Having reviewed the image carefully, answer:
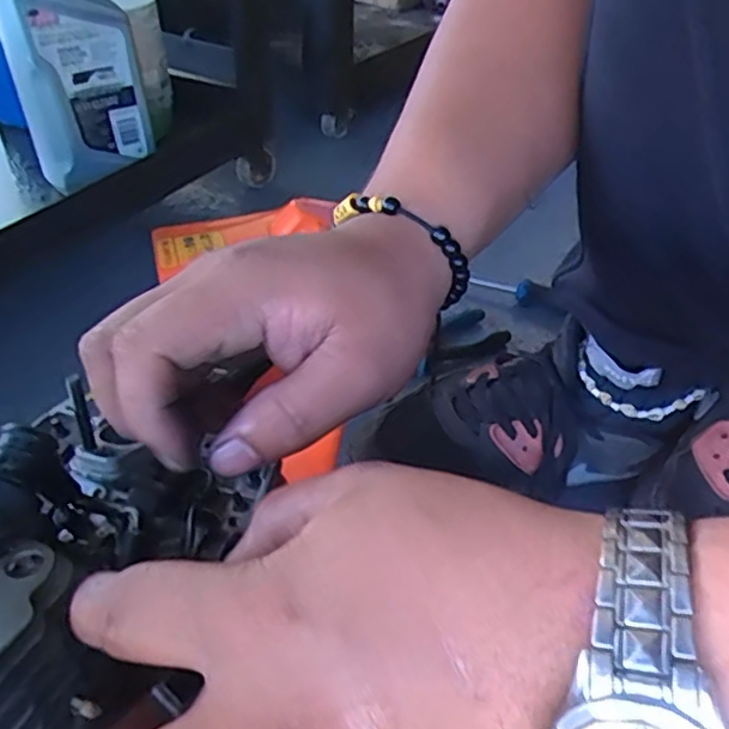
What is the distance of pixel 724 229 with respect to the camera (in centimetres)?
26.4

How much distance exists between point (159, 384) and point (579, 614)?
0.139m

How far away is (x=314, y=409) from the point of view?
8.92 inches

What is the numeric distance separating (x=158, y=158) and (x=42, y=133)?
0.103 m

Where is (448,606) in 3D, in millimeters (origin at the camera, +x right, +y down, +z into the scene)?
(19, 54, 156)

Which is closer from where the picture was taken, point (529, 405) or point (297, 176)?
point (529, 405)

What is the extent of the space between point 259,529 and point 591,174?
0.238 metres

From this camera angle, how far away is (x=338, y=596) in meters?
0.158

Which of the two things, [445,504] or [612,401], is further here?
[612,401]

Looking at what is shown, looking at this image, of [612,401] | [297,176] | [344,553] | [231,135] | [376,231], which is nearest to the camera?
[344,553]

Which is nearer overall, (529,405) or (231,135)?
(529,405)

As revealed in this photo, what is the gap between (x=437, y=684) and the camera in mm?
152

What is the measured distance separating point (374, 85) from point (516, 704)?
951 mm

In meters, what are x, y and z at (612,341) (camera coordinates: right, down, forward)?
(0.138, -0.013, 0.383)

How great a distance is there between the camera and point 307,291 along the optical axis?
0.230m

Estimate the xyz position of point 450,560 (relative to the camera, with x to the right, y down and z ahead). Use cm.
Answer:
(2.0, 4.5, 16.0)

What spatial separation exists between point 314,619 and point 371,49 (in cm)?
114.0

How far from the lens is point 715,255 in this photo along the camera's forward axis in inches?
11.27

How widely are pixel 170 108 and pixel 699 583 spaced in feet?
2.534

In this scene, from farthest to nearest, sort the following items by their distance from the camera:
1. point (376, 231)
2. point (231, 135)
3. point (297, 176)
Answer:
point (297, 176)
point (231, 135)
point (376, 231)

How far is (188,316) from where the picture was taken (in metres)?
0.222

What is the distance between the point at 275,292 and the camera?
228mm

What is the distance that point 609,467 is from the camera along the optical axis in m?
0.469
